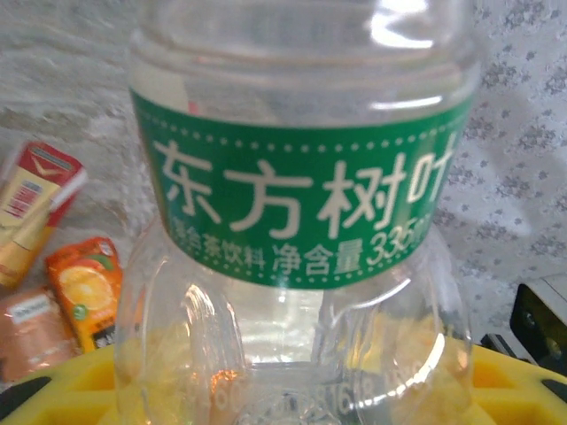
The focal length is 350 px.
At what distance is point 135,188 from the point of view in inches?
17.85

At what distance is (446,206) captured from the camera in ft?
2.145

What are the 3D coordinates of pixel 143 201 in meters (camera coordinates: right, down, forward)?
(-0.189, -0.015, 0.454)

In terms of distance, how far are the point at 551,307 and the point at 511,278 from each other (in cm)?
54.4

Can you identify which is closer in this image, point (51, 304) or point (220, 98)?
point (220, 98)

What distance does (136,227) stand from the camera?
433 millimetres

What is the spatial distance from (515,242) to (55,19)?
2.626ft

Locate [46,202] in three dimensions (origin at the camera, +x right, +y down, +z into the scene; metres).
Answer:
(-0.223, -0.010, 0.319)

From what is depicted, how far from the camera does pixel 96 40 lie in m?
0.505

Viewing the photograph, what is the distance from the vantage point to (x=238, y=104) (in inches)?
8.92

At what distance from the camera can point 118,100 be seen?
1.605ft

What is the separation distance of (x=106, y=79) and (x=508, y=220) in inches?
27.00

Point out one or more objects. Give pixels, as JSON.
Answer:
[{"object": "clear green-label bottle", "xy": [301, 204]}]

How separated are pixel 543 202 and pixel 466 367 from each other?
0.633 meters

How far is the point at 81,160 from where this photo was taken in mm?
421

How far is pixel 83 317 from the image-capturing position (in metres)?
0.315

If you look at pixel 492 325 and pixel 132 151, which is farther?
pixel 492 325

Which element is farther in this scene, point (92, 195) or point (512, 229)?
point (512, 229)
